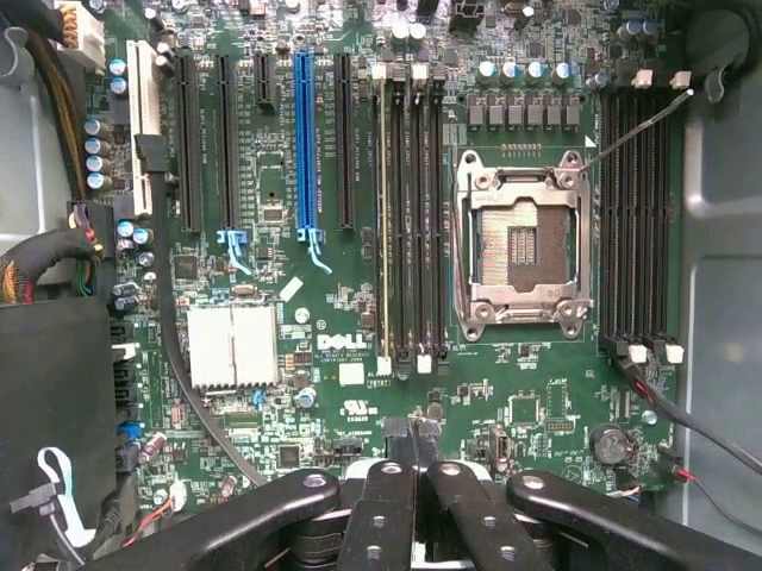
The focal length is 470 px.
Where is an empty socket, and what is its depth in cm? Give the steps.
Position in the image: (522, 244)
Edges: (521, 168), (523, 322)
Apparent span = sqrt((523 - 521)^2 + (322 - 168)^2) = 154 px
Real span: about 8.3 cm
Depth = focal length * real span / apparent span = 470 * 8.3 / 154 = 25.3 cm
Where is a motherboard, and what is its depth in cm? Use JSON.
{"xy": [357, 357], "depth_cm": 25.8}
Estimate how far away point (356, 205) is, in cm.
25.3
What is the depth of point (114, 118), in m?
0.239
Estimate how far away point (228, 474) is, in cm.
26.0
